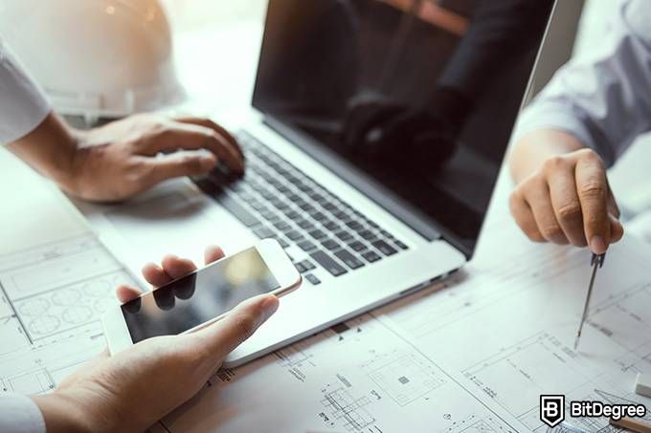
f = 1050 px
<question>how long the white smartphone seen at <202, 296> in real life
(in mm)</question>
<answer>~138 millimeters.</answer>
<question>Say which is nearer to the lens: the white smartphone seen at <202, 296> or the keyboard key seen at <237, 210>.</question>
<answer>The white smartphone.</answer>
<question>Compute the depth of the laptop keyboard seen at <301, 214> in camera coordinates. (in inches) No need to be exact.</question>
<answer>~34 inches.</answer>
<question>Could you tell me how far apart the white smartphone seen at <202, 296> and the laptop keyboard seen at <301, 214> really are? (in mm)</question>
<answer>~151 millimeters.</answer>
